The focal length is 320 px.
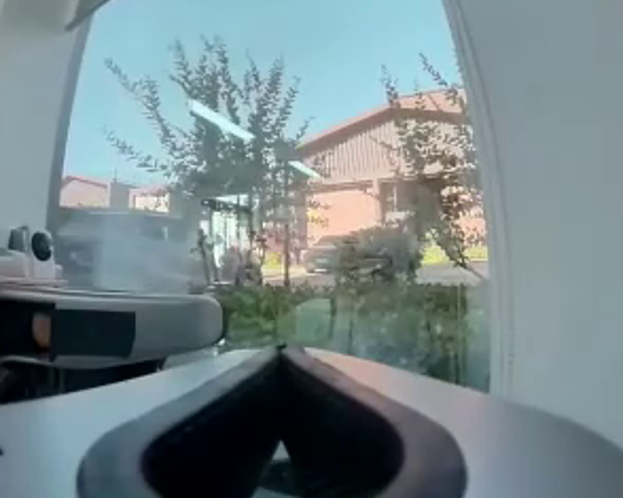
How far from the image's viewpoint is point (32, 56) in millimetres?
493

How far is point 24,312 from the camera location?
0.110 meters

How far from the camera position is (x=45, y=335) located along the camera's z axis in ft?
0.370

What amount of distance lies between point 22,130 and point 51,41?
0.241 m

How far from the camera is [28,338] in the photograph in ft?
0.366

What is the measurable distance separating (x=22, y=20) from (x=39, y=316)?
83.0cm

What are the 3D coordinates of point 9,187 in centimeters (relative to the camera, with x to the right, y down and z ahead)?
(-62.6, -10.0, 50.1)

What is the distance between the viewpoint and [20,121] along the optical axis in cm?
49.8

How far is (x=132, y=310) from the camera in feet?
0.418

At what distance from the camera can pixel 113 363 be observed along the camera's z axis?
125mm

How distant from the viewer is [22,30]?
45.4 cm

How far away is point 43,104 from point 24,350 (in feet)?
2.407

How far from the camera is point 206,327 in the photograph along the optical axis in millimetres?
146

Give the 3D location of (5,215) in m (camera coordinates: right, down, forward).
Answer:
(-0.624, -0.041, 0.498)

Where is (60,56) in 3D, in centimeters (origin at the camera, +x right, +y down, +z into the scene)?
(-60.1, -43.6, 54.4)
